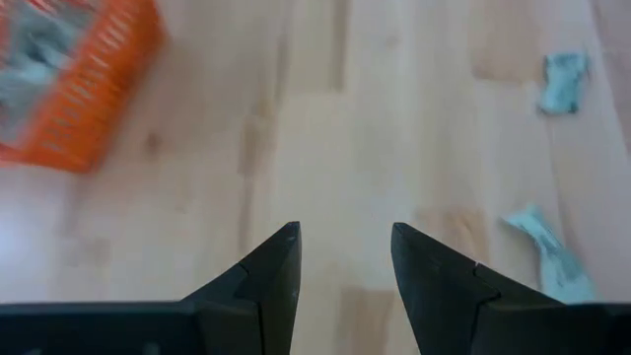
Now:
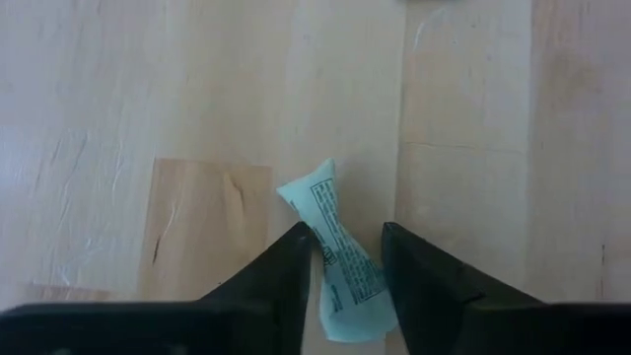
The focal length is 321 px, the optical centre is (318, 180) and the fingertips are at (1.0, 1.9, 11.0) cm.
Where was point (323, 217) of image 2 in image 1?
[545, 231]
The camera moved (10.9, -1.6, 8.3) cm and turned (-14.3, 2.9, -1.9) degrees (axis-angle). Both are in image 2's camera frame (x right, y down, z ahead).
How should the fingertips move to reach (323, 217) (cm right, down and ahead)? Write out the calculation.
Match in image 1: (545, 231)
Lens distortion: small
With the camera's turn undone = (545, 231) rotated by (14.3, -2.9, 1.9) degrees = (519, 157)
Disparity in x = 519 - 323 = 196 px
Pixels from centre = 519 - 318 = 201 px
Depth = (focal length * move right - pixels from centre * move ahead) / disparity = (321 * 10.9 - 201 * 8.3) / 196 = (3498.9 - 1668.3) / 196 = 1830.6 / 196 = 9.3 cm
Right of the camera = (x - centre x) * depth / focal length = (323 - 318) * 9.3 / 321 = 0.1 cm
Down from the camera = (y - centre y) * depth / focal length = (217 - 180) * 9.3 / 321 = 1.1 cm
From the fingertips = (right, down, depth) - fingertips = (0.1, 1.1, 9.3) - (1.0, 1.9, 11.0) = (-0.9, -0.8, -1.7) cm
Between the fingers? maybe
